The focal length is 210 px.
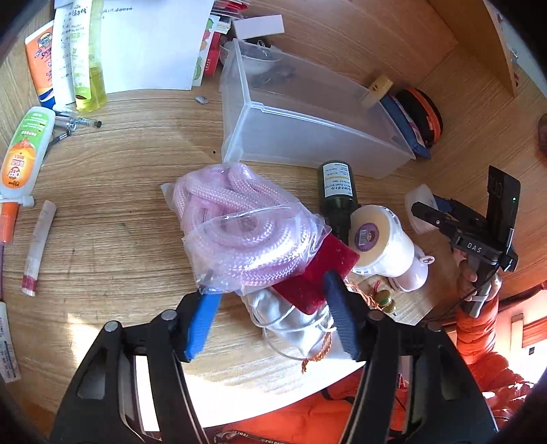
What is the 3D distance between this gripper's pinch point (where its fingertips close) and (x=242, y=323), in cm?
5.2

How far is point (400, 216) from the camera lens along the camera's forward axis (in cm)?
29.0

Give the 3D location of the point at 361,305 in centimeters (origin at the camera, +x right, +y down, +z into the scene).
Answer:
(3.8, 3.7, 8.0)

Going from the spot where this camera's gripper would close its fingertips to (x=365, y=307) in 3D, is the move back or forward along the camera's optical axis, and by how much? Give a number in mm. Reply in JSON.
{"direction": "back", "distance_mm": 51}

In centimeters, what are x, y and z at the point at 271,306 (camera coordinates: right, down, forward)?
(-0.2, 5.2, 12.0)

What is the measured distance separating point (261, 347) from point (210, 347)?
39 mm

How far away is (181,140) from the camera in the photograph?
19.0cm

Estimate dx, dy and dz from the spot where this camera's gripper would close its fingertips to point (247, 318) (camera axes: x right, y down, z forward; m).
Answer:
(-0.020, 0.041, 0.018)

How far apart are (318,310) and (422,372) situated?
0.08m

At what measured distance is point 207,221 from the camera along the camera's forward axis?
11.0 centimetres

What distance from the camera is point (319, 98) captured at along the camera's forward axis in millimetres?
315

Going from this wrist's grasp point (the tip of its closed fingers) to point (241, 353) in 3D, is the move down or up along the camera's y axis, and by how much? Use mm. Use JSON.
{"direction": "down", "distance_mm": 66}

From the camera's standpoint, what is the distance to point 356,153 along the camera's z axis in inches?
8.93

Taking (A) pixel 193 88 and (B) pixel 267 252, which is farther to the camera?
(A) pixel 193 88

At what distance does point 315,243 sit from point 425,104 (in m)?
0.49

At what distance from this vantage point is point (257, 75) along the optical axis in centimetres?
26.2

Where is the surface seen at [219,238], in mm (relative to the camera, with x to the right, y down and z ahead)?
(-28, 9, 104)

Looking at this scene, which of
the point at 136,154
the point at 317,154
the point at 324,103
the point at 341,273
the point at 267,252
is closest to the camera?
the point at 267,252

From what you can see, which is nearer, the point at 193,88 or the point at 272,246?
the point at 272,246

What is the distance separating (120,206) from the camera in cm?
14.1

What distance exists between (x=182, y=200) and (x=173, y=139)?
105mm

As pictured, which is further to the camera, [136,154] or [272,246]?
[136,154]

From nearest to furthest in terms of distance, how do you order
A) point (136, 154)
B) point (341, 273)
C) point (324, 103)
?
point (341, 273), point (136, 154), point (324, 103)

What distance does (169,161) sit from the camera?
176mm

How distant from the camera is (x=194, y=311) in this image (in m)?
0.08

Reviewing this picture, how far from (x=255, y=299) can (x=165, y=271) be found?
0.07 m

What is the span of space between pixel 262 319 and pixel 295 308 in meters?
0.02
